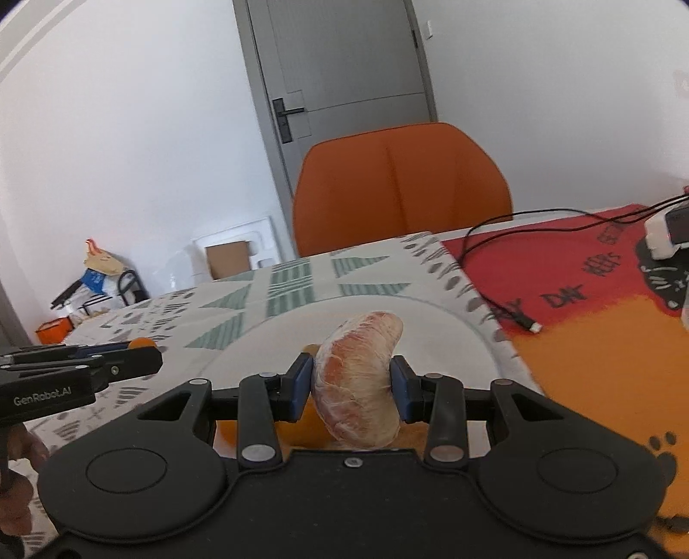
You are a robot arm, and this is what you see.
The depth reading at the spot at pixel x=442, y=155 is 66.4 cm.
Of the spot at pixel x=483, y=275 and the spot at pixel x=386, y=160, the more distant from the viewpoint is the spot at pixel x=386, y=160.
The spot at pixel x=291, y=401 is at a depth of 9.0 cm.
